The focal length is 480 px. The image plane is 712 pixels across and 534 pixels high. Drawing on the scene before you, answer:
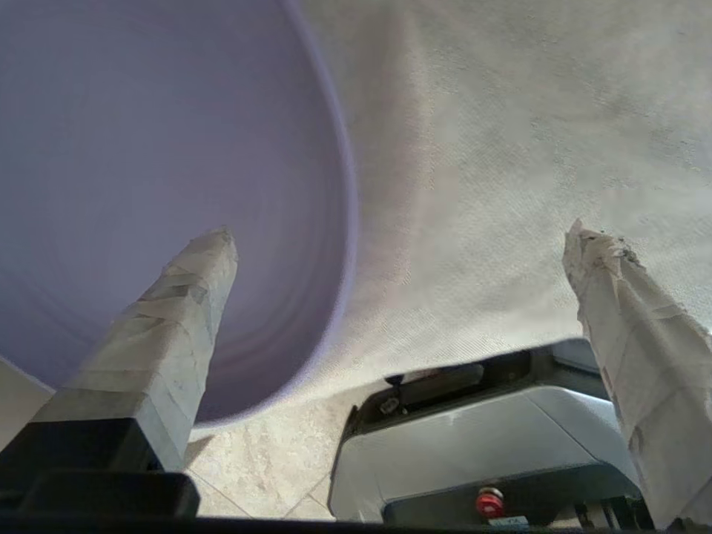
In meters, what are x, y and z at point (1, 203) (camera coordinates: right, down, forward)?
(-0.137, -0.025, 0.187)

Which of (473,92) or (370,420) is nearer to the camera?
(473,92)

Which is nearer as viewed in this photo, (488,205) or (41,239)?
(488,205)

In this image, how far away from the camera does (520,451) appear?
44.7cm

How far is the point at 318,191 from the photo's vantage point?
0.156 m

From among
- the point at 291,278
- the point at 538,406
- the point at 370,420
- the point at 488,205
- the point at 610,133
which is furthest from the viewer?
the point at 370,420

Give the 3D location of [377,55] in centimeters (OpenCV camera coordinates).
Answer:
(0.6, -5.6, 12.7)

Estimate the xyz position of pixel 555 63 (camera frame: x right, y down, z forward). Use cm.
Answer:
(4.8, -4.9, 11.4)

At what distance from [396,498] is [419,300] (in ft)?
1.475

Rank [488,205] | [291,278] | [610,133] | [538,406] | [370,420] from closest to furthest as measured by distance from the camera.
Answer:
[610,133]
[488,205]
[291,278]
[538,406]
[370,420]

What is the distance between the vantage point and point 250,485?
1025 millimetres

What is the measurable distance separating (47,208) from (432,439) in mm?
402

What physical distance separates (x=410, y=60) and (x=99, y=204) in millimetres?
129

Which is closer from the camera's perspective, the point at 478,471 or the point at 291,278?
the point at 291,278

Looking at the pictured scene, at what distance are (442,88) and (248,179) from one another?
7.2 cm

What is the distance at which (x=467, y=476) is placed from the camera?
0.483 meters

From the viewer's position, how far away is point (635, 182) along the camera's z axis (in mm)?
122

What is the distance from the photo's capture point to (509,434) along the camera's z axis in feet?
1.450

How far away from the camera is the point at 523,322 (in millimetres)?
161

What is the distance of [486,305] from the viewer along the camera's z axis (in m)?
0.158

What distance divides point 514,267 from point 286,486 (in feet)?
3.200

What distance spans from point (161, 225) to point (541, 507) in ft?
1.527

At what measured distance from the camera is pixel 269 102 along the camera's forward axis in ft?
0.484
